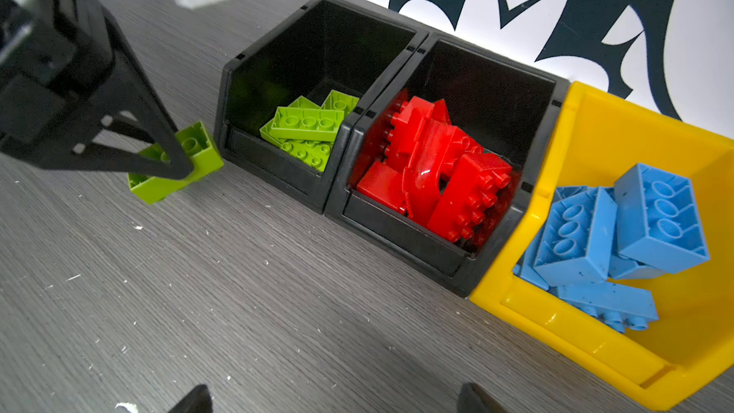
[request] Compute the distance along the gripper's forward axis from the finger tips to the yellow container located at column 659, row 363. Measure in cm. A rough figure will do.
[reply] 5cm.
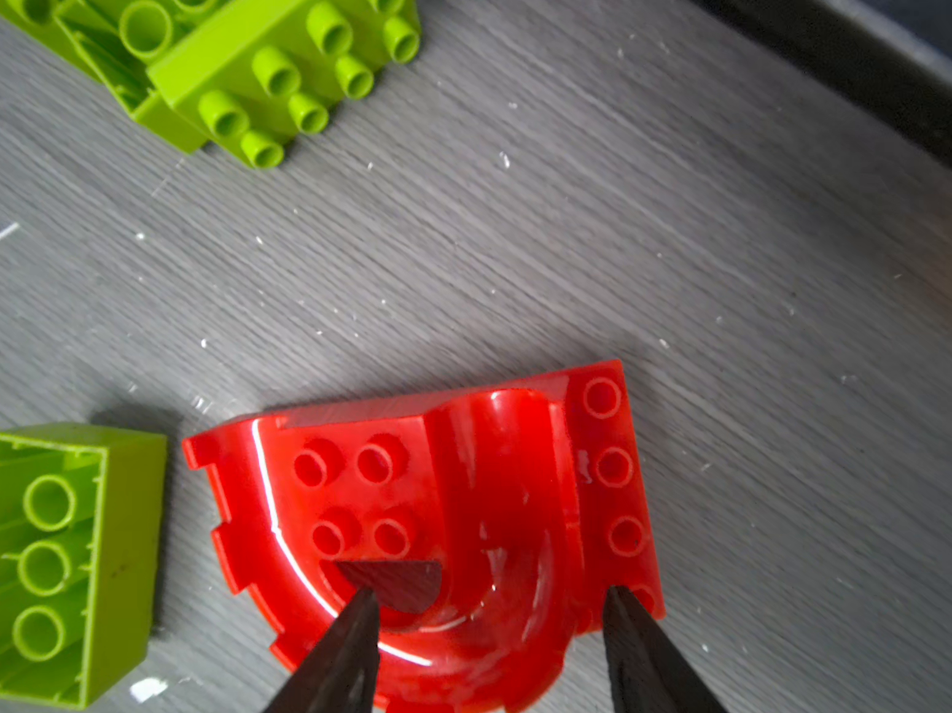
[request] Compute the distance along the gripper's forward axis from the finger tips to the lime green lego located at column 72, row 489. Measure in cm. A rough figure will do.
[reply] 2cm.
